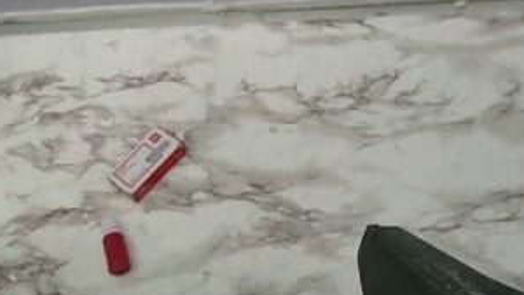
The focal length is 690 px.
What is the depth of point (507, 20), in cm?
63.1
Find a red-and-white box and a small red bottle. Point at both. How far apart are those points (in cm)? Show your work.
Red-and-white box: pixel (156, 156), depth ≈ 64.1 cm
Small red bottle: pixel (117, 255), depth ≈ 59.3 cm
Difference across the image ≈ 9.1 cm
Depth difference = 64.1 - 59.3 = 4.8 cm
Total distance = sqrt(difference across the image^2 + depth difference^2) = sqrt(9.1^2 + 4.8^2) = 10.3 cm
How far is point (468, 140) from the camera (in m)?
0.575
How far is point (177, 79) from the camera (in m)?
0.708
